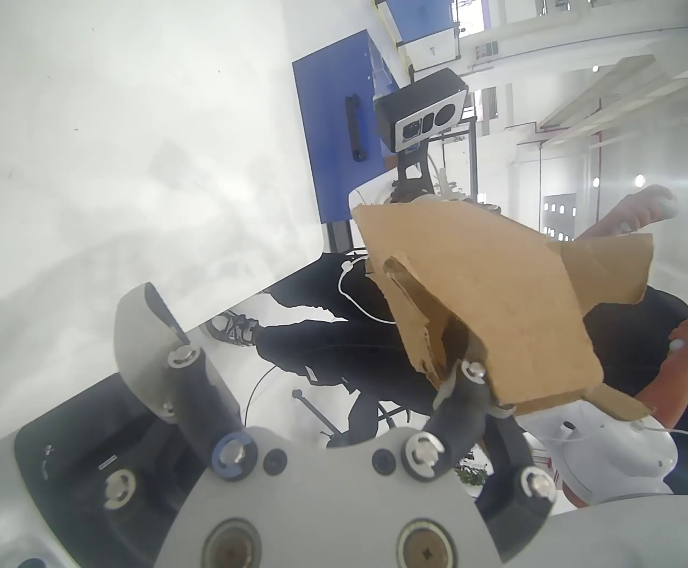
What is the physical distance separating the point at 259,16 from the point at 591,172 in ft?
27.092

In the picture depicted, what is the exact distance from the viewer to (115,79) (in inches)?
9.61

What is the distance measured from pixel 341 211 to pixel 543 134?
321.35 inches

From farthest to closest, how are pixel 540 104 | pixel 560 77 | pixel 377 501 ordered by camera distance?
pixel 540 104 → pixel 560 77 → pixel 377 501

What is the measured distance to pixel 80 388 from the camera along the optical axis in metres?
0.218

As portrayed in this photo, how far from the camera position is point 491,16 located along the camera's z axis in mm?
4339

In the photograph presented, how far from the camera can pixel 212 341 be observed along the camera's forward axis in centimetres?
113.3

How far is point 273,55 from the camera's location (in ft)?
1.578

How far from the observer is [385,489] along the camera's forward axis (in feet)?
0.174

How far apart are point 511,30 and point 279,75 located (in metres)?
6.362

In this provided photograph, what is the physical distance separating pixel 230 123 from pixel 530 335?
1.506 feet

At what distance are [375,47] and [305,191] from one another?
39.5 centimetres

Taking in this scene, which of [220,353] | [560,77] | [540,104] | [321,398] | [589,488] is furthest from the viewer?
[540,104]

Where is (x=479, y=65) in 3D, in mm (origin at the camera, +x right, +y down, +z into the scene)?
(2734, -4106, 4557)

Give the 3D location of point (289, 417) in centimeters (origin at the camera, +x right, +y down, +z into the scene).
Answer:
(-27.8, 83.8, 159.5)

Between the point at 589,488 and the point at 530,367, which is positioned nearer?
the point at 530,367

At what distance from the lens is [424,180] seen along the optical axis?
11.27 inches

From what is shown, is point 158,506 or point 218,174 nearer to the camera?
point 158,506

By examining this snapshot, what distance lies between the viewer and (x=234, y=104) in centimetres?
39.3

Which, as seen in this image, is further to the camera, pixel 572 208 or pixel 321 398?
pixel 572 208

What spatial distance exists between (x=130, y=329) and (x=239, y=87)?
0.473m

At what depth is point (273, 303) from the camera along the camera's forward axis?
4.811ft

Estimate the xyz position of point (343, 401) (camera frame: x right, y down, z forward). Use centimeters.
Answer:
(7.9, 103.9, 225.1)
